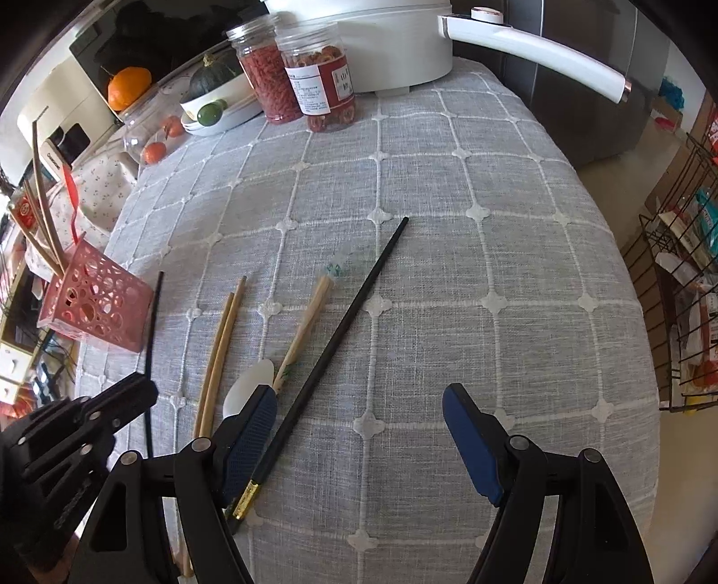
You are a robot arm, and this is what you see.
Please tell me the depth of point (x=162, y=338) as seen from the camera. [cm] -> 19.2 cm
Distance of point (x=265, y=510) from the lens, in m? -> 0.132 m
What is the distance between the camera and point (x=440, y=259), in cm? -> 16.9 cm
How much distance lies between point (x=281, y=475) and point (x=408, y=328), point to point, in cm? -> 11.6 cm
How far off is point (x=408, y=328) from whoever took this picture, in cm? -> 15.8 cm
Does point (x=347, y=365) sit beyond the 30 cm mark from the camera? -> No
